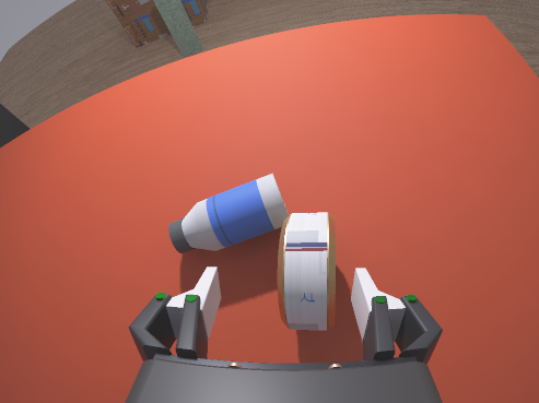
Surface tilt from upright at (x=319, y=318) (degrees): 35
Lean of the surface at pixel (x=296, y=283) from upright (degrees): 70
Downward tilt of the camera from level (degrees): 64
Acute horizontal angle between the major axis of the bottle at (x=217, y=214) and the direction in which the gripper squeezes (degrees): 19
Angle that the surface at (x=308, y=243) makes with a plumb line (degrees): 76
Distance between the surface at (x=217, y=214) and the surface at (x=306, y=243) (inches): 4
